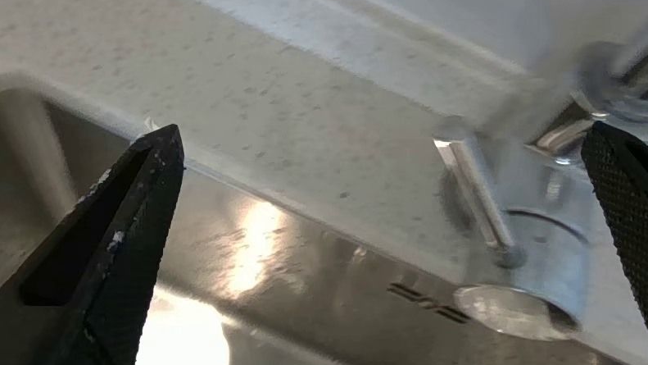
[request] Let me check the distance from the thin side lever at pixel (477, 194) to point (502, 157). [centimetres] Leave out the unit.
[reply] 7.6
[request] ok so point (568, 187) and the thin side lever at pixel (477, 194), which one is further away from the camera in this shot
[reply] point (568, 187)
[request] From the camera, how far is point (24, 131)? [centimetres] Leave out the unit.
[reply] 30.2
[request] Which of point (176, 326) and point (233, 175) is at the front, depth-wise?
[reply] point (233, 175)
[request] If I'm looking through this camera, how far away is point (454, 11)? [centimetres] Leave out the unit.
[reply] 26.4
[request] How far apart, point to point, are point (24, 131) and point (233, 175)? [centimetres] Leave out the unit.
[reply] 12.6
[request] nearer the camera? point (502, 157) or point (251, 258)
[reply] point (502, 157)
